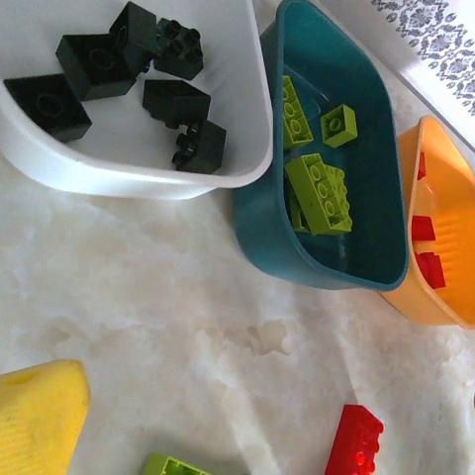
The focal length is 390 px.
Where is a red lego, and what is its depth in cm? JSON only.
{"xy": [356, 445], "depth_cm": 30.8}
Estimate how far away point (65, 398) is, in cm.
8.6
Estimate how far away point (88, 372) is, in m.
0.209
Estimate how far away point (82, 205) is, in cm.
22.9
